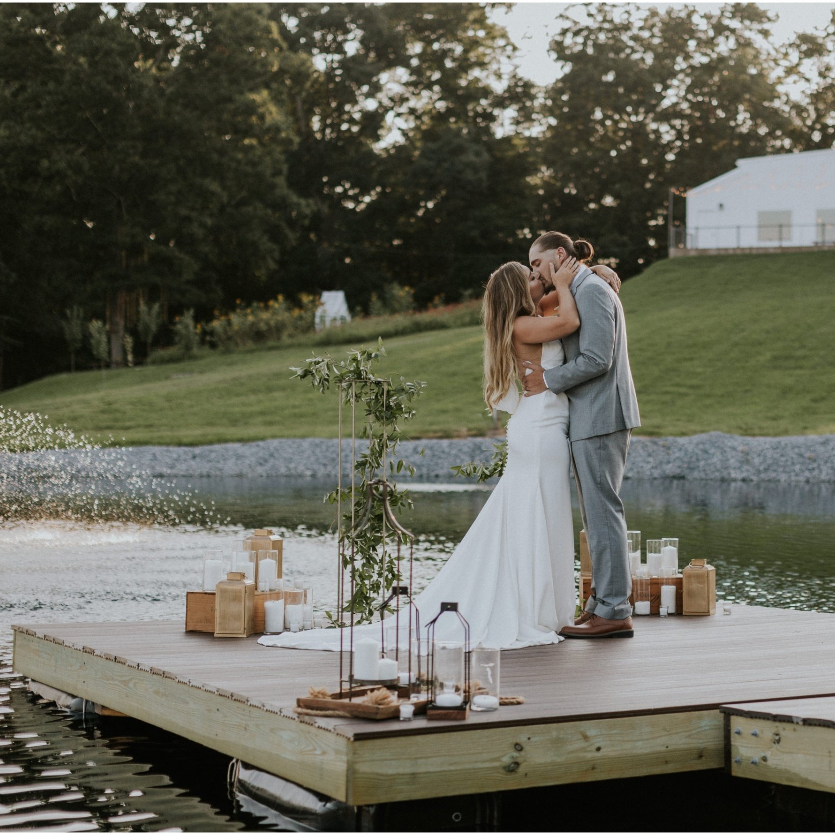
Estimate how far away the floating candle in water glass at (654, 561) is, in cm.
869.5
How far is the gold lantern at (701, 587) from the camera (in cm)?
857.8
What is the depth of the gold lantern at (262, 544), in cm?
820.3
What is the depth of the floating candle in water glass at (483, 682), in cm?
543.8
